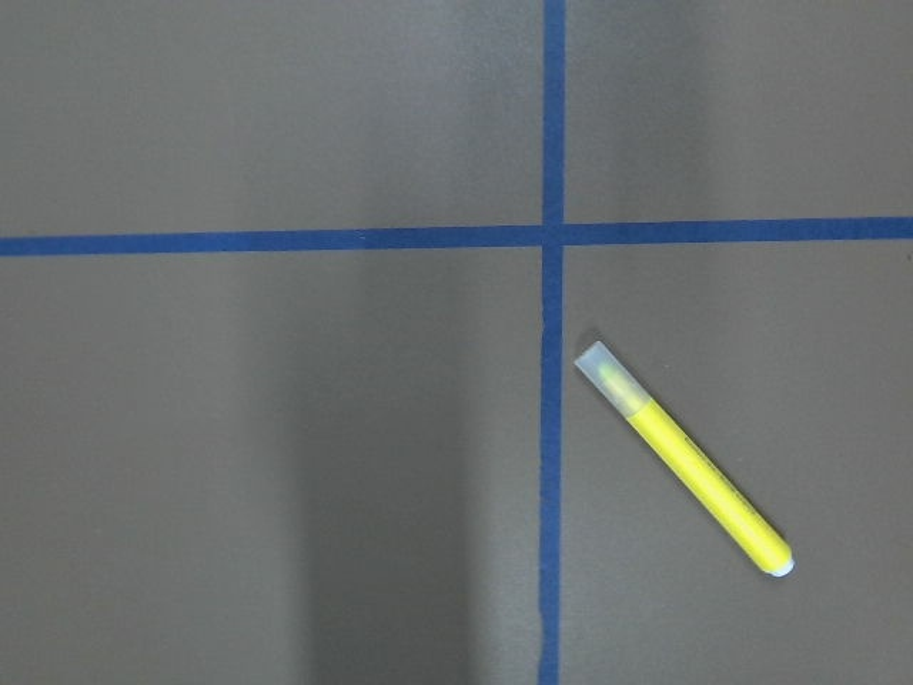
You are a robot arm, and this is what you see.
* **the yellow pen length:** 13 cm
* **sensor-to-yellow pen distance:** 30 cm
